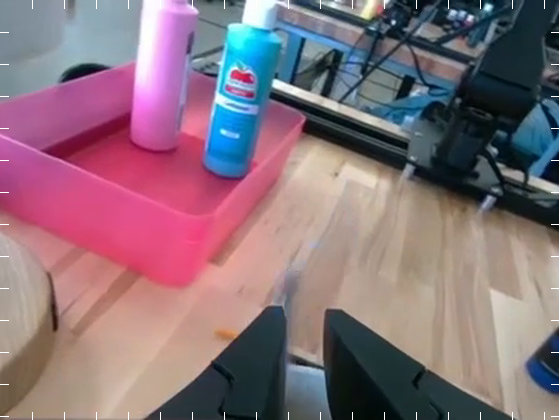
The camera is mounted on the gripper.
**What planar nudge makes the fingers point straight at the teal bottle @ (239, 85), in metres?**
left 0.03 m, up 0.06 m

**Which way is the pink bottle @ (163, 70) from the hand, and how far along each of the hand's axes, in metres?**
left 0.11 m, up 0.07 m, forward 0.36 m

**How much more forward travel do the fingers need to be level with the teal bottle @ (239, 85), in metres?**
approx. 0.34 m

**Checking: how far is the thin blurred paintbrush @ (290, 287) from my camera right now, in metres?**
approx. 0.35 m

